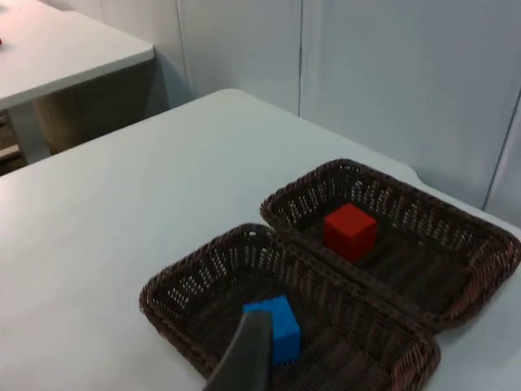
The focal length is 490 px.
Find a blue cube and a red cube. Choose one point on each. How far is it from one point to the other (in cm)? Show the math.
Blue cube: at (286, 330), depth ≈ 51.1 cm
Red cube: at (350, 228), depth ≈ 62.4 cm
Offset in the image plane ≈ 13.2 cm
Depth offset = 62.4 − 51.1 = 11.3 cm
Straight-line distance = √(offset in the image plane² + depth offset²) = √(13.2² + 11.3²) = 17.4 cm
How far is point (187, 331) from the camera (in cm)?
57.6
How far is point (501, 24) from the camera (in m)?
0.64
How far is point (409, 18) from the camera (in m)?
0.74
